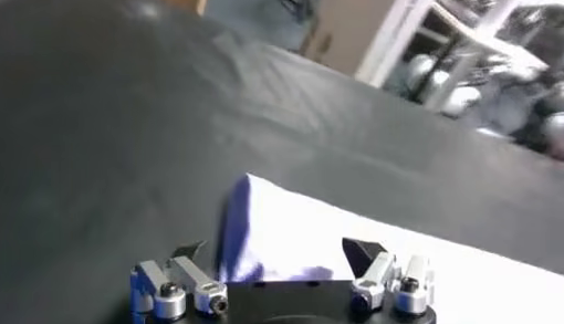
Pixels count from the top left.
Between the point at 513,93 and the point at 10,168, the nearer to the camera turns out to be the point at 10,168.
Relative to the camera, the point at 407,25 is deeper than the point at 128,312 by 932mm.
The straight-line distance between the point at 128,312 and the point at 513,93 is 4799mm.
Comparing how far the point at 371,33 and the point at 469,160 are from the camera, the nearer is the point at 469,160.
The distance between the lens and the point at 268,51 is 518mm.
